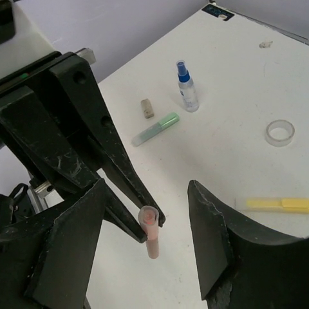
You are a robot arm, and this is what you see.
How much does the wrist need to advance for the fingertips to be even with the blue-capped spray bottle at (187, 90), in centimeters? 35.8cm
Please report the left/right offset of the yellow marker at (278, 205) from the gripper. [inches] 8.1in to the right
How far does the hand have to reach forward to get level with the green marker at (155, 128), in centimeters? 33.5cm
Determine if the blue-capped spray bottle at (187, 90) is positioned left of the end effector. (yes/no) no
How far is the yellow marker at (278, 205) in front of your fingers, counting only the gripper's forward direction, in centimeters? 12.2cm
